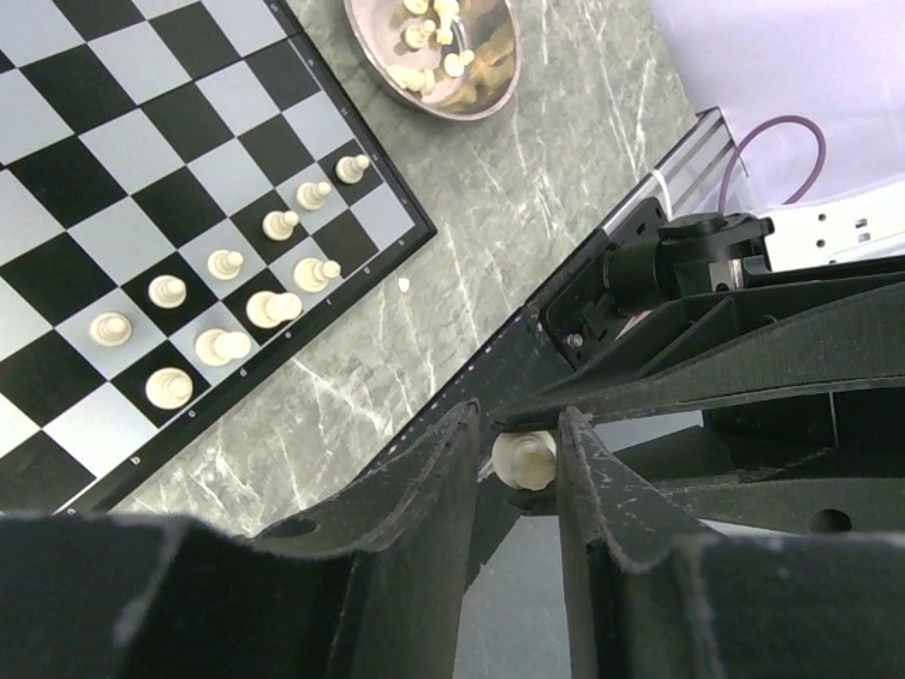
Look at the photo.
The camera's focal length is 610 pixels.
From the camera's view, to sweep the white pawn at (354, 163) away from the gripper, do you sweep to the right?
(a) no
(b) yes
-> a
Between saying the black-and-white checkered board at (149, 116) is on the photo's right and saying it is on the photo's left, which is the mistake, the second or the first?
(a) the first
(b) the second
-> a
